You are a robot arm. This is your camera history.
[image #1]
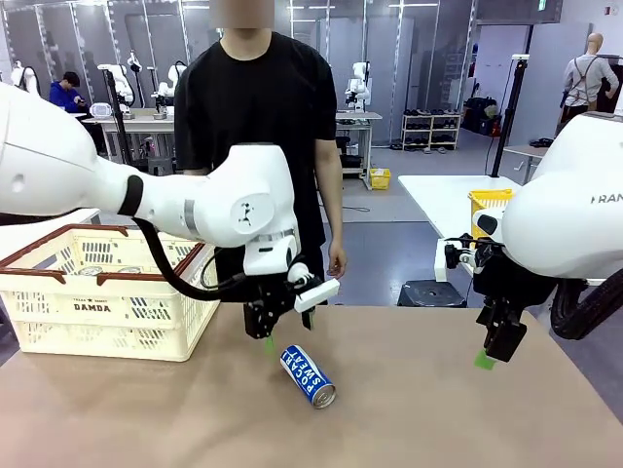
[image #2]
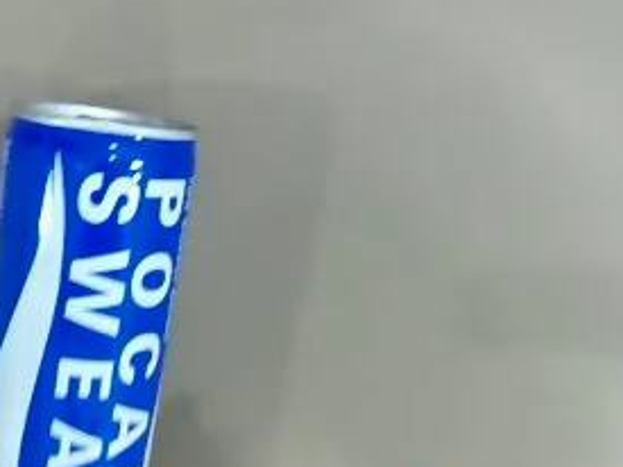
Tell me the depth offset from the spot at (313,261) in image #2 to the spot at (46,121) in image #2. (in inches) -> -2.5 inches
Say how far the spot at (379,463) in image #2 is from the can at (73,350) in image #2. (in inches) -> 4.7 inches
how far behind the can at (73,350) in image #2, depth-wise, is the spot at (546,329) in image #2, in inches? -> 2.7 inches
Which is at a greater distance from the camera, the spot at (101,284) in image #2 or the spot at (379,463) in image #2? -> the spot at (379,463) in image #2
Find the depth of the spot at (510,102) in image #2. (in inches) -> 9.8 inches
